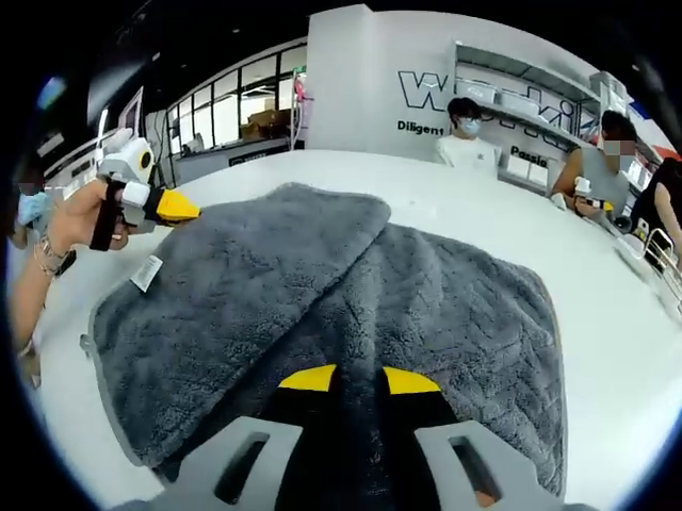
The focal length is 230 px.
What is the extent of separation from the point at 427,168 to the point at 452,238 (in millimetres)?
534

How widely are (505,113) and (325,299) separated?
7.327 ft

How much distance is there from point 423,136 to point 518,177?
110.7 cm

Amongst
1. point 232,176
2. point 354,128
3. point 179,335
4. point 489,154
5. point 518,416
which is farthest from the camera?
point 354,128

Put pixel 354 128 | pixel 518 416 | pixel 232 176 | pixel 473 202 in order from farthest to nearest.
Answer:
1. pixel 354 128
2. pixel 232 176
3. pixel 473 202
4. pixel 518 416

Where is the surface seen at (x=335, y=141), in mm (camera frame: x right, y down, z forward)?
(-218, -1442, 2309)

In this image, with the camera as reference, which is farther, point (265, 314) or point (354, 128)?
point (354, 128)

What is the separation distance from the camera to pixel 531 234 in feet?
0.995

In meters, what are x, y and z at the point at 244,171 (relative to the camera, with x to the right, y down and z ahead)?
(-0.343, -0.294, 0.601)

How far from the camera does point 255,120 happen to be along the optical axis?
7.541ft

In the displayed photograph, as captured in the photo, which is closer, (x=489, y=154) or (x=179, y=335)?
(x=179, y=335)

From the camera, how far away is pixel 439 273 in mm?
188

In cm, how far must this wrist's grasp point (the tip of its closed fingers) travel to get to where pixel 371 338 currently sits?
1.2

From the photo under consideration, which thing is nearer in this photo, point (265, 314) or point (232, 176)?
point (265, 314)

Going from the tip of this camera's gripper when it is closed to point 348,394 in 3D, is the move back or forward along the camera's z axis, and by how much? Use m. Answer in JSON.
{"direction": "back", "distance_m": 0.030}

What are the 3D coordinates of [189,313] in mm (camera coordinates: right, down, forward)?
(-114, 33, 122)

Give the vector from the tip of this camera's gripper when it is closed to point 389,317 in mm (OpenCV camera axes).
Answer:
(12, -21, 18)

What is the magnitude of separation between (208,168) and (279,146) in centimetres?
88.1

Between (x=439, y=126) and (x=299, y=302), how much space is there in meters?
2.549

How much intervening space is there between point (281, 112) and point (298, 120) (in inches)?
22.46

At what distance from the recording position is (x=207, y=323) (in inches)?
4.69

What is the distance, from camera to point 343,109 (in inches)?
82.07

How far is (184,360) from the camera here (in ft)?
0.316

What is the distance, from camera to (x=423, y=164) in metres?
0.757

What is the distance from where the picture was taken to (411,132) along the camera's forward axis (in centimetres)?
211.4

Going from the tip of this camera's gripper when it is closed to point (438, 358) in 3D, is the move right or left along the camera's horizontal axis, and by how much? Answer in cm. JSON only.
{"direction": "right", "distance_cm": 4.0}

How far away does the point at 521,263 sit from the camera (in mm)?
224
